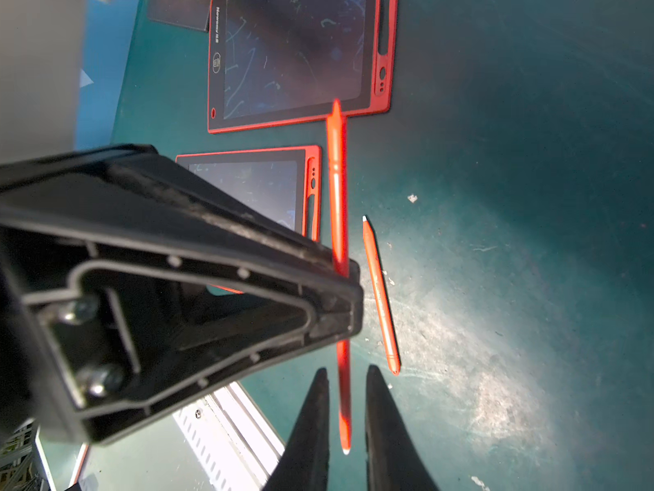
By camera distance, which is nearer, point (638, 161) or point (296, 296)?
point (296, 296)

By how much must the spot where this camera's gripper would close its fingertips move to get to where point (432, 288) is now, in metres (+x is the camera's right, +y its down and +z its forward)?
(0.072, -0.016, 0.101)

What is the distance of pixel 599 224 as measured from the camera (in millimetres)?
147

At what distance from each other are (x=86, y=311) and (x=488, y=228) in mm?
198

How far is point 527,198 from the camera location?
0.164 meters

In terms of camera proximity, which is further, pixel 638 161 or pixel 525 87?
pixel 525 87

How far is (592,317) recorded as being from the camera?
0.152 meters

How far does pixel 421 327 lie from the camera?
206mm

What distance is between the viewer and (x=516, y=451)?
17.8 cm

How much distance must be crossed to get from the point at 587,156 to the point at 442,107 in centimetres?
9.0

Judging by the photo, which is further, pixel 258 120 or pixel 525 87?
pixel 258 120

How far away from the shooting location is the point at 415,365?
21.1 centimetres

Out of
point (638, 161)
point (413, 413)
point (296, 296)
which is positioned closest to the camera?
point (296, 296)

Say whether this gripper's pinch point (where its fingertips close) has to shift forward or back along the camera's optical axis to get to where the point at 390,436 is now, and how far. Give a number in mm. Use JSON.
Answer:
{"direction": "back", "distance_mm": 30}

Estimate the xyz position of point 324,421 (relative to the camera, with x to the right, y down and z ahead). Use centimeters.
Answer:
(0.0, 4.2, 7.4)

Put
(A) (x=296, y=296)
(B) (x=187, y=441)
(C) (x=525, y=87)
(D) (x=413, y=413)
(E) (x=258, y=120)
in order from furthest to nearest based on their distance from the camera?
(B) (x=187, y=441)
(E) (x=258, y=120)
(D) (x=413, y=413)
(C) (x=525, y=87)
(A) (x=296, y=296)

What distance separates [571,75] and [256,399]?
0.366m

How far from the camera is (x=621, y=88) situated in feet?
0.448

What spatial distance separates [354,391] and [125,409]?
197 mm

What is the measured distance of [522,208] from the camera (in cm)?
16.6

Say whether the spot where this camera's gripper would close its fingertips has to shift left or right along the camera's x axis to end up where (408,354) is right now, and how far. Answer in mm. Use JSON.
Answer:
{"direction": "right", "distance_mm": 57}

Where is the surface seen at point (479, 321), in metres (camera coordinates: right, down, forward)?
(0.104, 0.048, 0.184)

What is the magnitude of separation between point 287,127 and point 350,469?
0.964 feet

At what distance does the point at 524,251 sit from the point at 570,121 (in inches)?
2.95

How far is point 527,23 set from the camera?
156 mm

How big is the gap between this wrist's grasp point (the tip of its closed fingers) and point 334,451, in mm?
204

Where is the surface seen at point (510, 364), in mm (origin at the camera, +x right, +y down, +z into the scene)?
(120, 72, 176)
